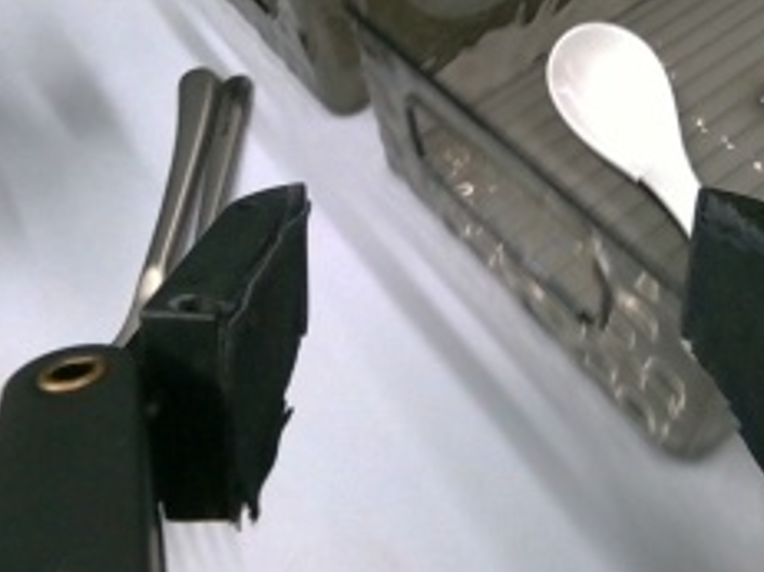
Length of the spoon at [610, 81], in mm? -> around 68 mm
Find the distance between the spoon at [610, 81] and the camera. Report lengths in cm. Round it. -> around 26 cm
